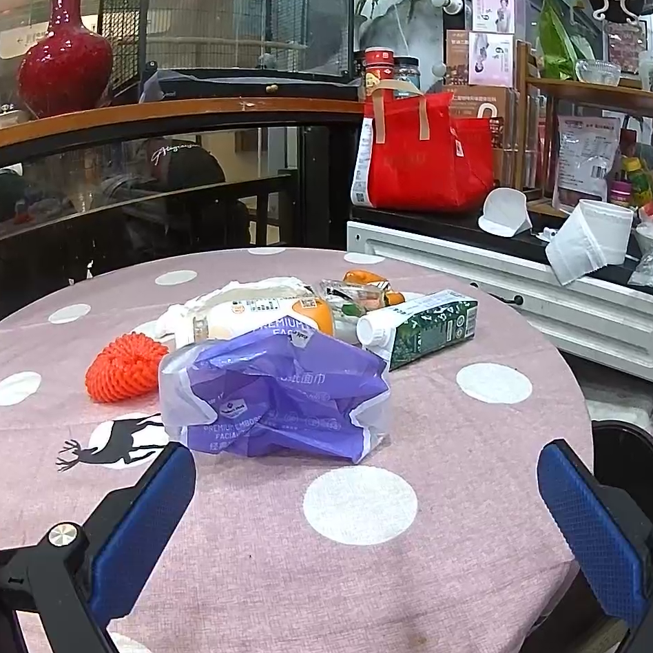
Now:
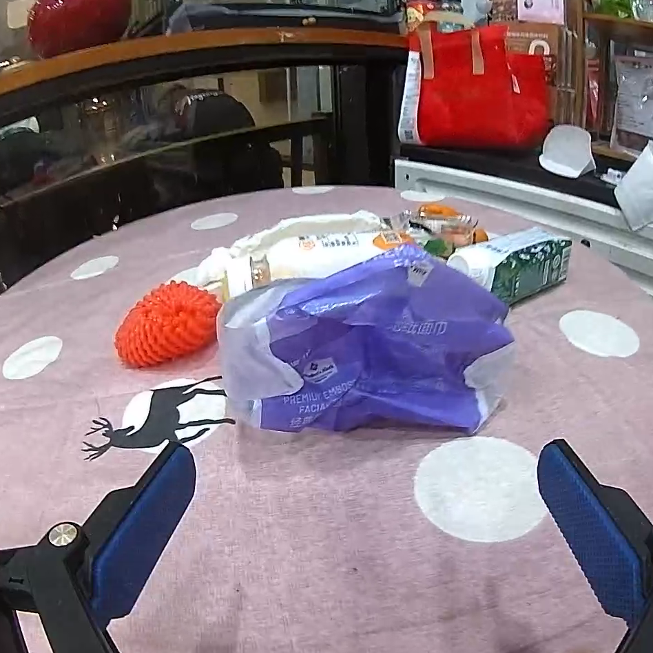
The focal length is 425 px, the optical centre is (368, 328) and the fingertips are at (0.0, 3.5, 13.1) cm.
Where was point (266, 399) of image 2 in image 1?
[190, 426]
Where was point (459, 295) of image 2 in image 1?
[339, 354]
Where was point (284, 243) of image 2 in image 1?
[221, 307]
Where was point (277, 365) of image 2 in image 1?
[197, 402]
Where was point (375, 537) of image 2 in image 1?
[268, 535]
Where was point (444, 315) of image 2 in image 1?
[325, 369]
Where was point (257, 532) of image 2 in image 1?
[183, 527]
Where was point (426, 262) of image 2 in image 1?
[306, 329]
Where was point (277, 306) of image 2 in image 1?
[195, 359]
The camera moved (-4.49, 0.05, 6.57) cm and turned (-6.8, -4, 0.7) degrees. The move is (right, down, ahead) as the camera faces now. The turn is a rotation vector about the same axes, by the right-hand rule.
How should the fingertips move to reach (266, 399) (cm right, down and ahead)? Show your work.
Same point in image 1: (190, 426)
Lens distortion: too large to triangulate
Depth ~ 18.5 cm
Right of the camera = (x - centre x) * depth / focal length = (266 - 368) * 18.5 / 425 = -4.4 cm
Down from the camera = (y - centre y) * depth / focal length = (399 - 328) * 18.5 / 425 = 3.1 cm
From the fingertips = (right, down, depth) - fingertips = (-4.4, 3.1, 18.5) - (0.0, 3.5, 13.1) = (-4.4, -0.4, 5.4) cm
Between the fingers? no
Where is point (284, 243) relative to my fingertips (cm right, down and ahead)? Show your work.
Same point in image 1: (221, 307)
Lens distortion: too large to triangulate
Depth ~ 29.7 cm
Right of the camera ~ -6.0 cm
Down from the camera ~ -6.1 cm
From the fingertips = (right, down, depth) - fingertips = (-6.0, -6.1, 29.7) - (0.0, 3.5, 13.1) = (-6.0, -9.6, 16.6) cm
Between the fingers? no
